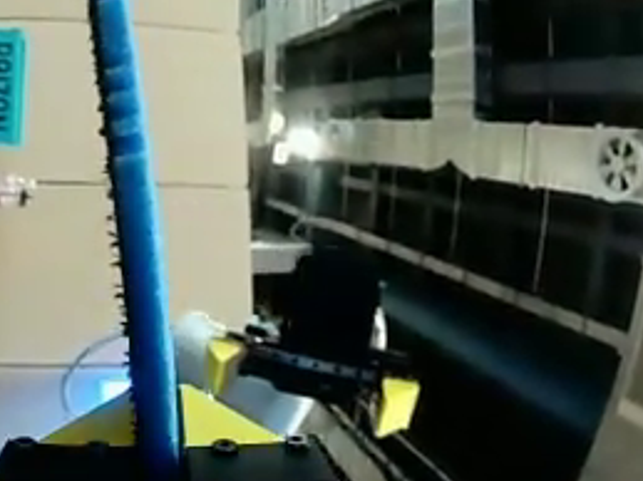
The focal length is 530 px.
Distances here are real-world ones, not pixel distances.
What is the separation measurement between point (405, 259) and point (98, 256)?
500.4 centimetres

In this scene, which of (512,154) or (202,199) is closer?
(202,199)

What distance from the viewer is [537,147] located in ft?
16.48

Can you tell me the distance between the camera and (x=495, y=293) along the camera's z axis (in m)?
5.66

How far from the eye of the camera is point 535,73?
5116mm

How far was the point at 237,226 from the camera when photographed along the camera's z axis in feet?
7.99

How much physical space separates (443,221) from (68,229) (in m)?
4.97

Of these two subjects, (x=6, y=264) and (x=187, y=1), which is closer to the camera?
(x=6, y=264)

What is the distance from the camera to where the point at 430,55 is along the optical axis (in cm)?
618.1

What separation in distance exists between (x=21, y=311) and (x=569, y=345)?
16.182ft

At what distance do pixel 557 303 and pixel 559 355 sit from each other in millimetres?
535

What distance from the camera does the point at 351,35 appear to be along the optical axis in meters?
7.21

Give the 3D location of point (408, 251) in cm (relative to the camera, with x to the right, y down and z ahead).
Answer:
(111.6, 15.2, 664.7)

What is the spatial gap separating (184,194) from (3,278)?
0.90 meters

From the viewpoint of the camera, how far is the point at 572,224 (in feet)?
16.07

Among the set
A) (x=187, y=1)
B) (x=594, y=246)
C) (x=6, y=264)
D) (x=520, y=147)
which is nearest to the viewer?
(x=6, y=264)

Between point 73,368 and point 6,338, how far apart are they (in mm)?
323

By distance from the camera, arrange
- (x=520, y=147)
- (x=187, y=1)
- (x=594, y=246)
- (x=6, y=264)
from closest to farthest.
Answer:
1. (x=6, y=264)
2. (x=187, y=1)
3. (x=594, y=246)
4. (x=520, y=147)

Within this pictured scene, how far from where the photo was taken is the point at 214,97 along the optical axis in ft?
7.87

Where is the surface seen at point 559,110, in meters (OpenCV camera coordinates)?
(2.547, -1.223, 4.941)

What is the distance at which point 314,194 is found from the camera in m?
8.07

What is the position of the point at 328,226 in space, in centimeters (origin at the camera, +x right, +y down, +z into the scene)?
(11.2, -19.6, 774.5)

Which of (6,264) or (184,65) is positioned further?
(184,65)
